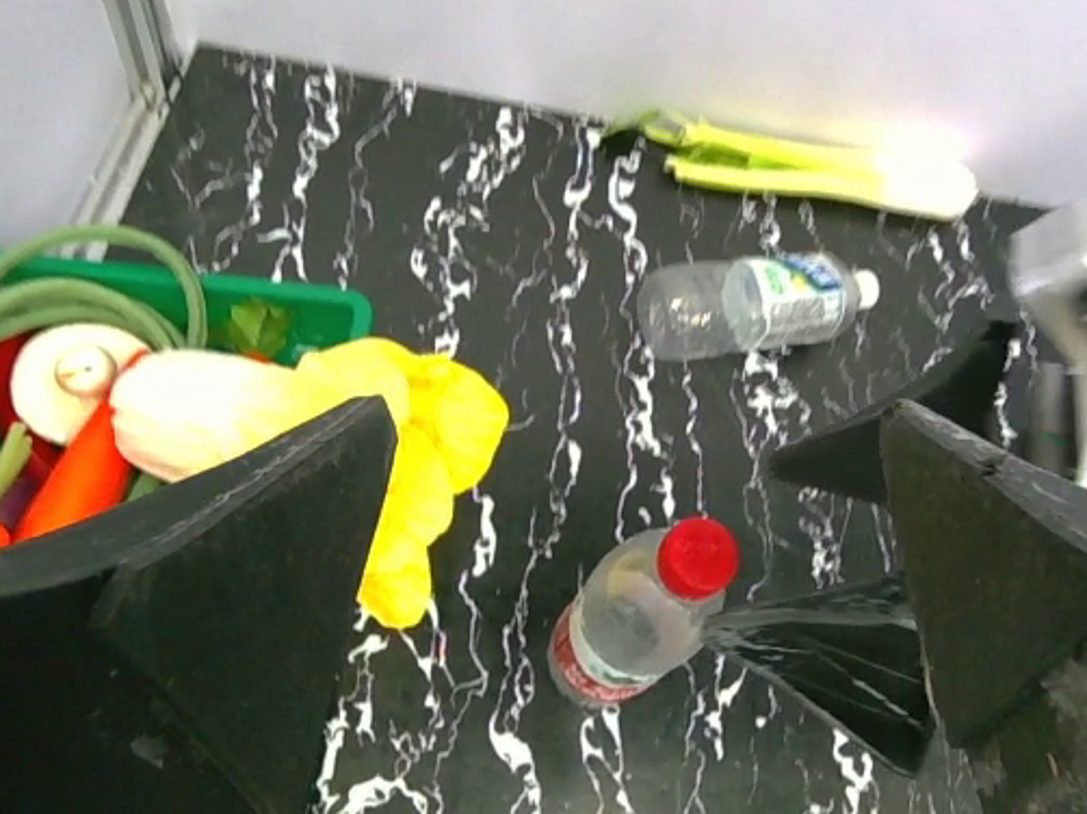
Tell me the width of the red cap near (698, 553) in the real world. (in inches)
about 1.3 in
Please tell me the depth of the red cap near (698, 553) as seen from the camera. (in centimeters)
about 34.5 cm
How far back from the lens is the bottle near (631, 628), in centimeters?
about 39.3 cm
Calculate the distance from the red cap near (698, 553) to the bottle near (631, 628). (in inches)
about 2.9 in
